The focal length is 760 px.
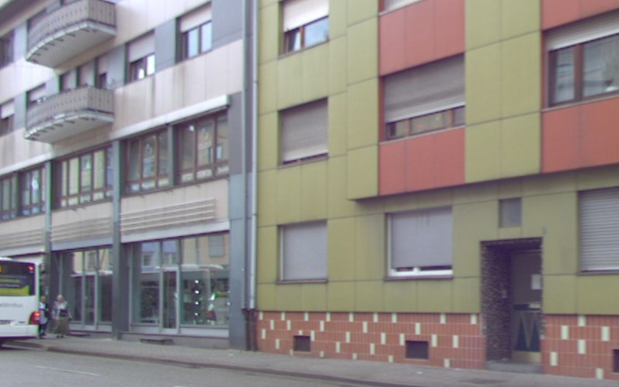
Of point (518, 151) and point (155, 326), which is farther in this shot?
point (155, 326)

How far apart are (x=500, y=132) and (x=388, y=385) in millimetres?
5287

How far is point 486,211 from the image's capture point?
50.0ft

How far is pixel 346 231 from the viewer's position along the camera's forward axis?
736 inches

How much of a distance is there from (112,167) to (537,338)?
1827cm

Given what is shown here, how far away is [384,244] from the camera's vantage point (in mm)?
17619

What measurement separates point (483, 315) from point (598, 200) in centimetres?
339

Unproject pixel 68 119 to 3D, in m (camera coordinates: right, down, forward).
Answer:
(-8.22, -2.38, 29.16)

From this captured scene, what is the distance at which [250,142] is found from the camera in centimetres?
2232

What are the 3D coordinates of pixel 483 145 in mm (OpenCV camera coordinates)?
(3506, -949, 15111)

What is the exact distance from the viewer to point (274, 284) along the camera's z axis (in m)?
20.7

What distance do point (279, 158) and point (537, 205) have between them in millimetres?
8772

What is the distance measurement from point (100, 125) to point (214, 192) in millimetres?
7631

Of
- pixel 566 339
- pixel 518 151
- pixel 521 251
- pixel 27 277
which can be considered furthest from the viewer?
pixel 27 277

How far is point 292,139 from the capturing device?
21029 millimetres

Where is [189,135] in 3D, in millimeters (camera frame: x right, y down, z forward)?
(-3876, -1848, 27304)

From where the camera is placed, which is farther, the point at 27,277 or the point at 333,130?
the point at 27,277

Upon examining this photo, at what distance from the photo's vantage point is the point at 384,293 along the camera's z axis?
57.2ft

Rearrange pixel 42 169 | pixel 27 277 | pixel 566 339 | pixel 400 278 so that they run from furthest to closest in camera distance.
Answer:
pixel 42 169 → pixel 27 277 → pixel 400 278 → pixel 566 339

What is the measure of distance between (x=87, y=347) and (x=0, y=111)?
55.3 feet

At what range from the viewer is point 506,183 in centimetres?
1491

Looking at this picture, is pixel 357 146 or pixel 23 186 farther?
pixel 23 186

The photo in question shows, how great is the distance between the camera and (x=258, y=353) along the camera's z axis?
69.1 feet
